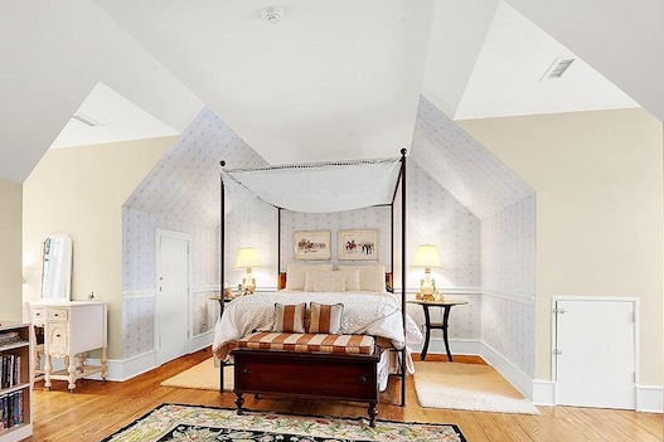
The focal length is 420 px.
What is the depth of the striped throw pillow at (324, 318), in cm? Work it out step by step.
Endpoints: (306, 318), (341, 318)
Real size ≈ 31.0 cm
Size in the image = 341 - 306 = 35 px
Distance = focal length * real size / size in the image = 420 * 31.0 / 35 = 372.0 cm
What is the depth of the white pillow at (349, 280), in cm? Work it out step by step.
Endpoints: (349, 265), (349, 291)
Real size ≈ 35.1 cm
Size in the image = 291 - 265 = 26 px
Distance = focal length * real size / size in the image = 420 * 35.1 / 26 = 567.0 cm
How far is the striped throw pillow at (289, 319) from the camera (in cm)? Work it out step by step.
Endpoints: (273, 317), (305, 317)
Real size ≈ 28.8 cm
Size in the image = 305 - 273 = 32 px
Distance = focal length * real size / size in the image = 420 * 28.8 / 32 = 378.0 cm
